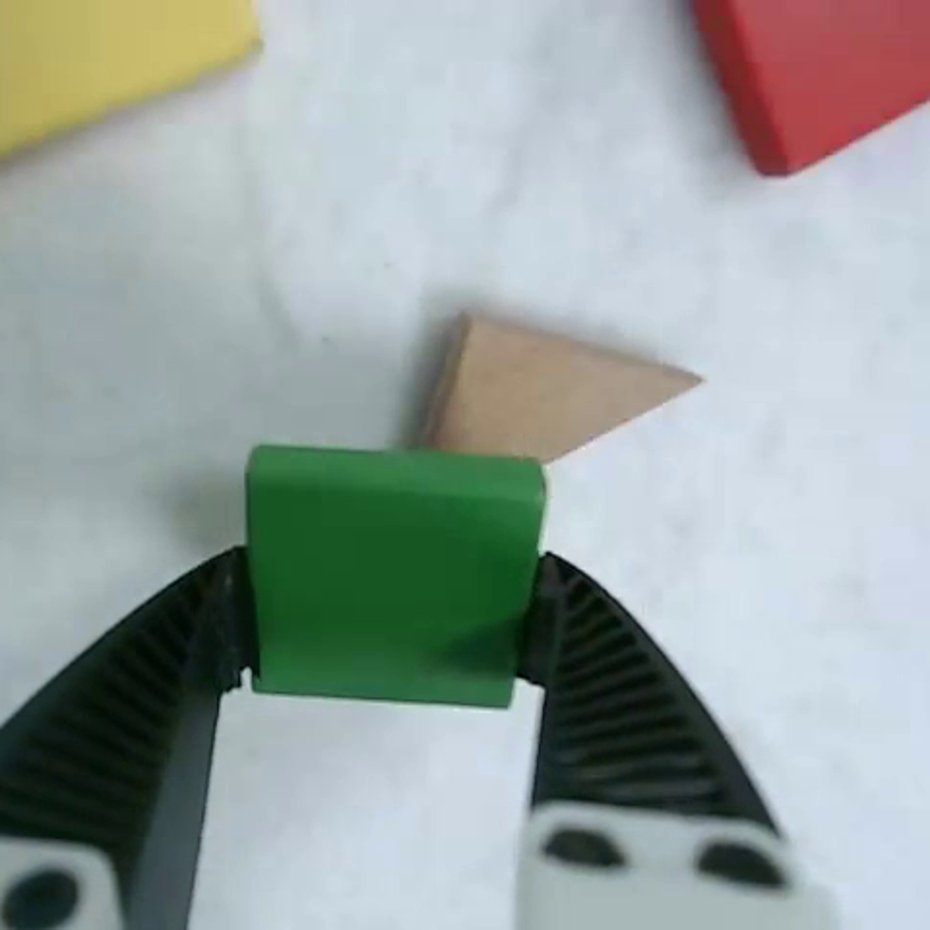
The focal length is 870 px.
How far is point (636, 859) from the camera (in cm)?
7.5
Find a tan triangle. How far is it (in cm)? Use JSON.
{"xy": [522, 392], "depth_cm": 12.4}
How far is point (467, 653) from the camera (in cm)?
11.9
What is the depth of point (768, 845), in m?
0.076
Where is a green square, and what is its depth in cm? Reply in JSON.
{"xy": [392, 560], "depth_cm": 11.3}
